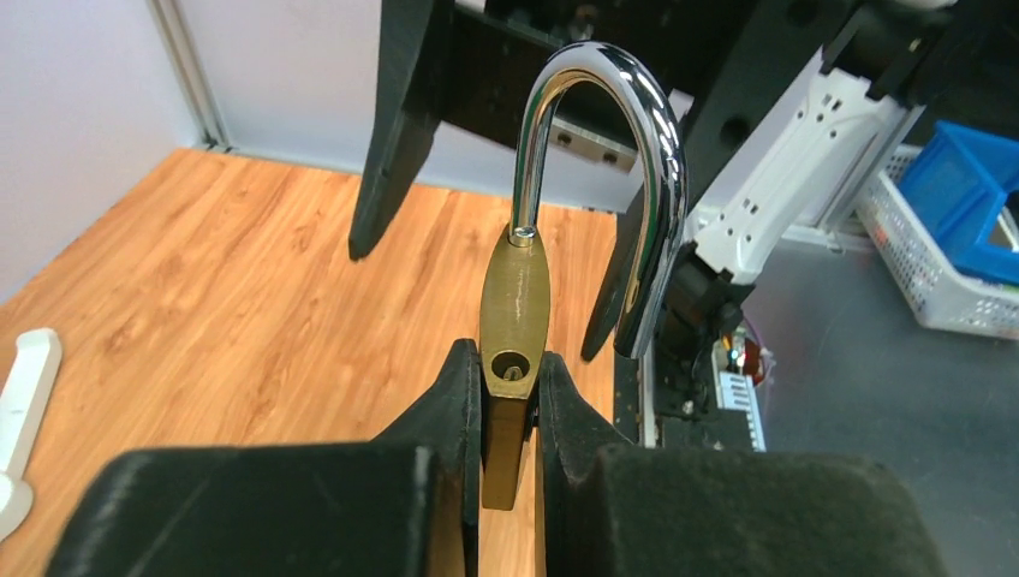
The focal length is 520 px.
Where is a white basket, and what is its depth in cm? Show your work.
Position in the image: (964, 305)
Edge pixels: (878, 174), (987, 334)
Apparent size = sqrt((987 - 878)^2 + (334 - 174)^2) = 194 px
True size: about 25.4 cm
Distance from the camera = focal length * true size / apparent size = 520 * 25.4 / 194 = 68.1 cm
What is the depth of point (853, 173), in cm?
74.6
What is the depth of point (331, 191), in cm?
77.6
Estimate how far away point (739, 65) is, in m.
0.14
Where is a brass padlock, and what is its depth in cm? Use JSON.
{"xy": [596, 63], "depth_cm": 9.8}
